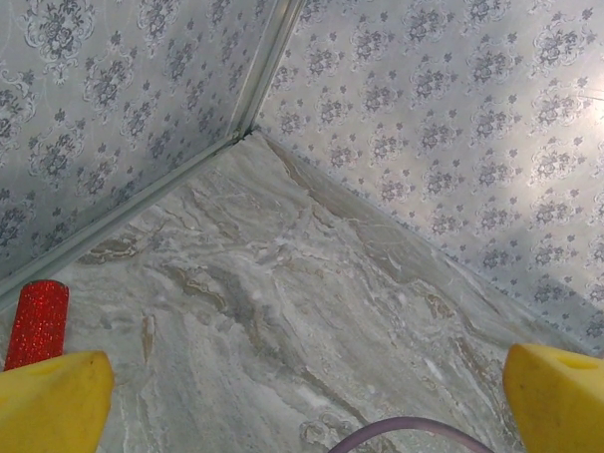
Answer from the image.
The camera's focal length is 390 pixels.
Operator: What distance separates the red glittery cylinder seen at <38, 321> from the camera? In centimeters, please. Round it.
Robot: Somewhere near 33 cm.
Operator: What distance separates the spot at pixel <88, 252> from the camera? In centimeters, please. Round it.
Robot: Somewhere near 43 cm.
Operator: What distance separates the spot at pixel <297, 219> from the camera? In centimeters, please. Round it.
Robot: Somewhere near 62 cm.
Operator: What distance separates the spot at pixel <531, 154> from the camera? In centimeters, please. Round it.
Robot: Somewhere near 62 cm.
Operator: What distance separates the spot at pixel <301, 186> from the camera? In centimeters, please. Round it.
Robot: Somewhere near 68 cm.
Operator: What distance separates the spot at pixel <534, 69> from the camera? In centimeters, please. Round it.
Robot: Somewhere near 56 cm.
